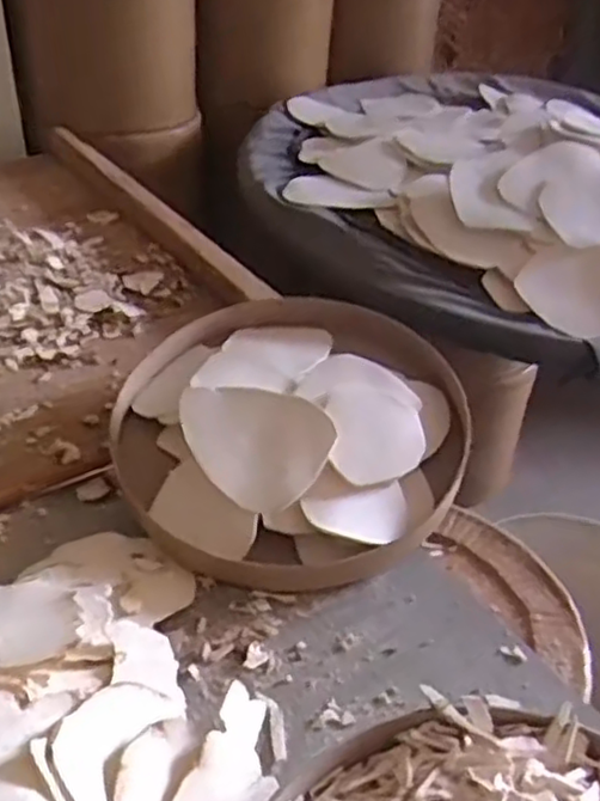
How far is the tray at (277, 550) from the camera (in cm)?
69.5
